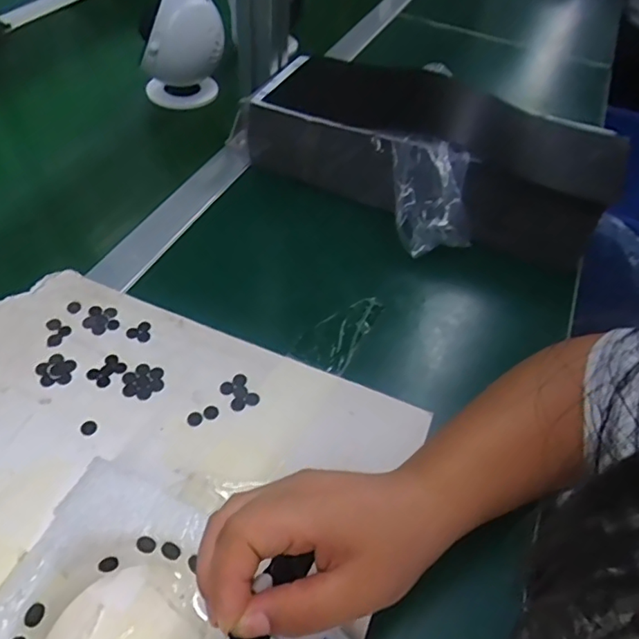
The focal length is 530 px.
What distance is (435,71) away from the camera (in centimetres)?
58.6

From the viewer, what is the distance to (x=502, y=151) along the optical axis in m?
0.64

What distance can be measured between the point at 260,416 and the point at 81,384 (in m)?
0.13

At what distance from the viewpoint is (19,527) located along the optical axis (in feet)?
1.01

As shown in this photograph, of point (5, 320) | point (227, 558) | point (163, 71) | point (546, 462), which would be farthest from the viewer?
point (163, 71)

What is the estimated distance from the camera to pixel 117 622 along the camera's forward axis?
0.29 metres

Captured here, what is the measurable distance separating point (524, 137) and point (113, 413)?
0.52 meters

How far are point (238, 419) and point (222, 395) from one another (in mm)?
22

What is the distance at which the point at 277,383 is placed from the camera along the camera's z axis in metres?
0.40

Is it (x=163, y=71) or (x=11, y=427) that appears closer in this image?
(x=11, y=427)

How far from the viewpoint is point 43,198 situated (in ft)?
2.97

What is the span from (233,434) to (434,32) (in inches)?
31.76

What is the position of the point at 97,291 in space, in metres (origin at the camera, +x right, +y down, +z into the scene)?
(-0.181, -0.023, 0.437)

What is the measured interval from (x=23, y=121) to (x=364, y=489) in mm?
840

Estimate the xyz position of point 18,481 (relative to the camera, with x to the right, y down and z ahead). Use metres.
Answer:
(-0.185, 0.100, 0.329)

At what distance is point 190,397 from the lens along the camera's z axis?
1.255 ft

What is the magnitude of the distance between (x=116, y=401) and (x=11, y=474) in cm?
7.6

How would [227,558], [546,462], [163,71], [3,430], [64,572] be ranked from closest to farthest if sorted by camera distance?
[227,558]
[64,572]
[546,462]
[3,430]
[163,71]

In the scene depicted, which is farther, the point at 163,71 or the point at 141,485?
the point at 163,71

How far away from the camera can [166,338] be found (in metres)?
0.42

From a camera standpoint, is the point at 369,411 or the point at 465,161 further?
the point at 465,161

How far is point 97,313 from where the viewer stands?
42.1 cm

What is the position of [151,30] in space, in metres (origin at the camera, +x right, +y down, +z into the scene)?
(-0.184, -0.316, 0.585)
